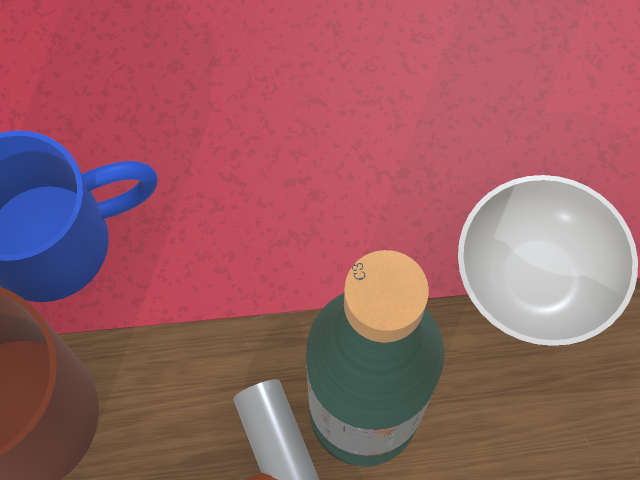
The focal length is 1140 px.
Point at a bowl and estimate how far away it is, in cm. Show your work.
Position in the image: (547, 260)
Edge pixels: (548, 176), (548, 344)
Size in the image = 344 - 176 = 168 px
Actual size ≈ 9.6 cm
Depth = focal length · actual size / size in the image = 1140 · 9.6 / 168 = 65.1 cm
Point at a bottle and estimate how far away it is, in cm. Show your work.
Position in the image: (373, 361)
Edge pixels: (307, 361), (443, 355)
Size in the image = √((443 - 307)² + (361 - 355)²) = 136 px
Actual size ≈ 5.8 cm
Depth = focal length · actual size / size in the image = 1140 · 5.8 / 136 = 48.6 cm
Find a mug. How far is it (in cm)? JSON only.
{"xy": [49, 207], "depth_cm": 65.8}
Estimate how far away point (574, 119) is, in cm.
68.0
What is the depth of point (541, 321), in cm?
63.2
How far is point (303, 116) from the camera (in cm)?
68.1
